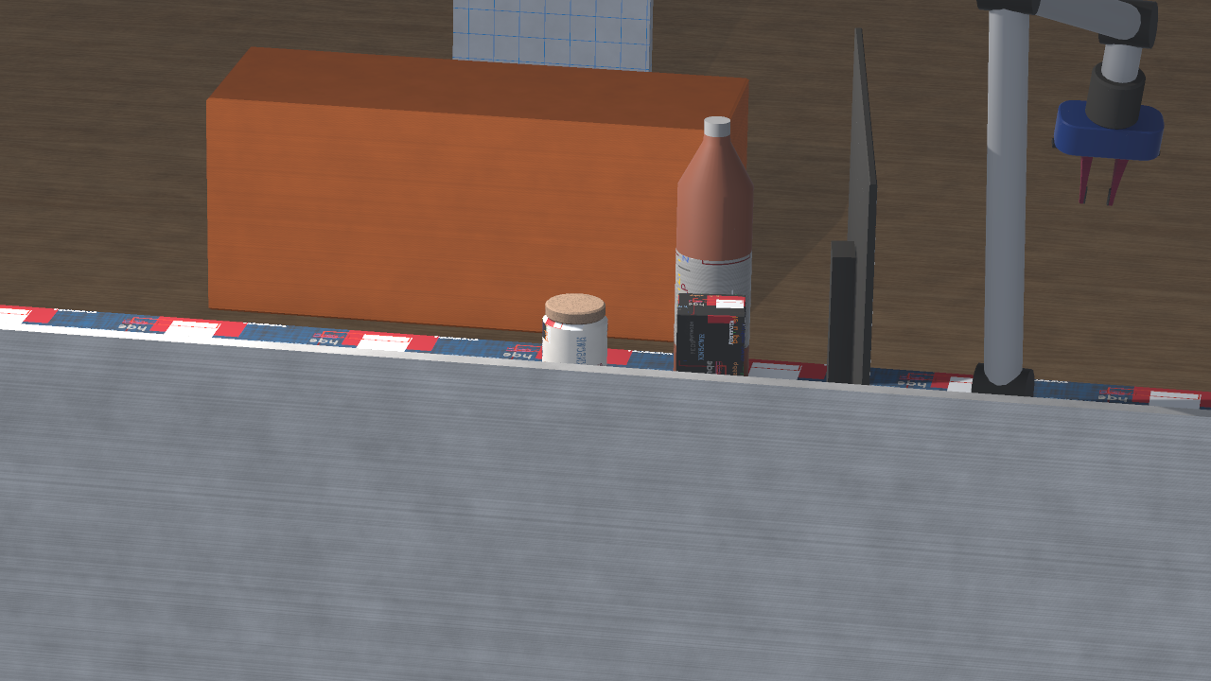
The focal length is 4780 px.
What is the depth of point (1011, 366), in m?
5.259
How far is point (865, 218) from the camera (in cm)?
493.3
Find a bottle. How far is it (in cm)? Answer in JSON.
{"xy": [715, 224], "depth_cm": 548.8}
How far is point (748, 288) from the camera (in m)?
5.544
